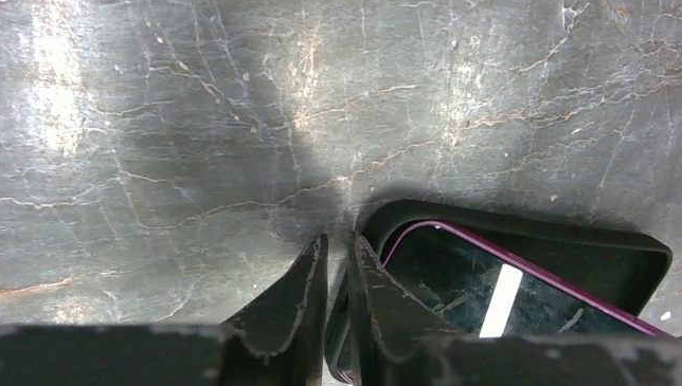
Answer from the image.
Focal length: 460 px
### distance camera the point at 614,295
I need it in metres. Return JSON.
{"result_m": 0.209}

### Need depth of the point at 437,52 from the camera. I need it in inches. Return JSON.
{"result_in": 5.2}

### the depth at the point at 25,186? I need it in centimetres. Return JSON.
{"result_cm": 11.5}

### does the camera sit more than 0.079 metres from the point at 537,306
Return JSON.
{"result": true}

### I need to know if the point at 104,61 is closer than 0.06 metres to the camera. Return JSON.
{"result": false}

